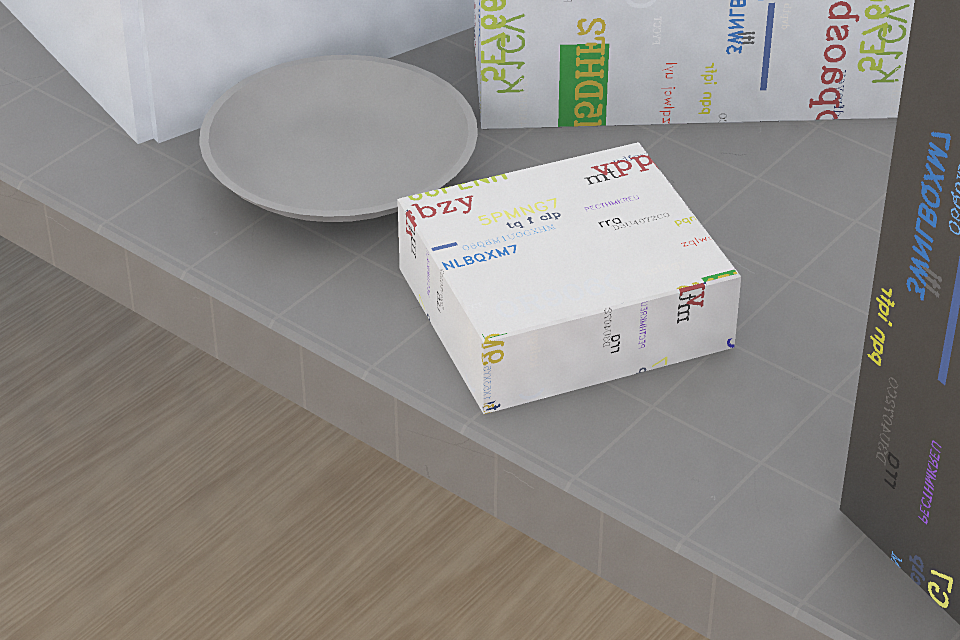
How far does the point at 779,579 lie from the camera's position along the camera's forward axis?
0.588 meters

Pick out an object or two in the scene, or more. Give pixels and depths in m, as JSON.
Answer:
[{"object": "bowl", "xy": [337, 136], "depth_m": 0.737}]

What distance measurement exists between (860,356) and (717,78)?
0.126 m

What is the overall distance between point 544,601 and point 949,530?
0.854 metres

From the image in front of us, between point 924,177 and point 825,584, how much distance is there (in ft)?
0.407

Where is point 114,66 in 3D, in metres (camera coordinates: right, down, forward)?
(-0.122, -0.084, 0.731)

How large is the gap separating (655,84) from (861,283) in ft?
0.344

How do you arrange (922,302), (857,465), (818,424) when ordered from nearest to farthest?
(922,302), (857,465), (818,424)

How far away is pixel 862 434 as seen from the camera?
583 mm

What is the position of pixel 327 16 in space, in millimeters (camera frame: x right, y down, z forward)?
(-52, -104, 753)

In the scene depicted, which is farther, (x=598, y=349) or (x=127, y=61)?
(x=127, y=61)

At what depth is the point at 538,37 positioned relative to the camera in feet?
2.371

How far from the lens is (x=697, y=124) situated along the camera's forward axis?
0.749 m

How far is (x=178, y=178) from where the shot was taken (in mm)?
726

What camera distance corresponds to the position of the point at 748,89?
740 mm

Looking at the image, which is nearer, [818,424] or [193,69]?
[818,424]

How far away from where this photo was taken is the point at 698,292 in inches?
25.15

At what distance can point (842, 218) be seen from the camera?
70.9 centimetres
